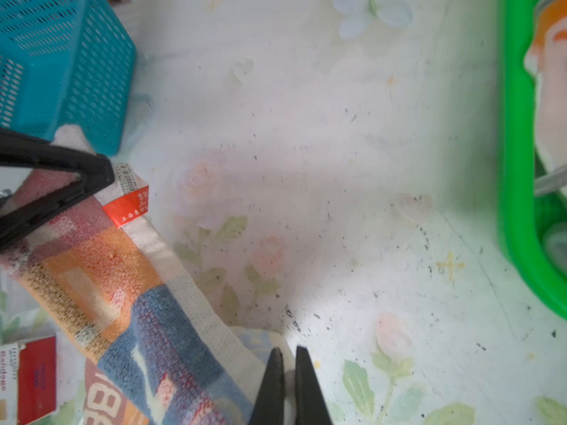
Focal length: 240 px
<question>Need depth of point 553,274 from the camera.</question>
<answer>It's about 140 mm away.</answer>
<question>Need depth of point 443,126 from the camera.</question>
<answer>It's about 264 mm away.</answer>
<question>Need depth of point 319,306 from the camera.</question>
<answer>It's about 268 mm away.</answer>
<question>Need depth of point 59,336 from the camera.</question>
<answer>It's about 377 mm away.</answer>
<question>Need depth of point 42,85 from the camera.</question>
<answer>It's about 494 mm away.</answer>
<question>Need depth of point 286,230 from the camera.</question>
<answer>It's about 296 mm away.</answer>
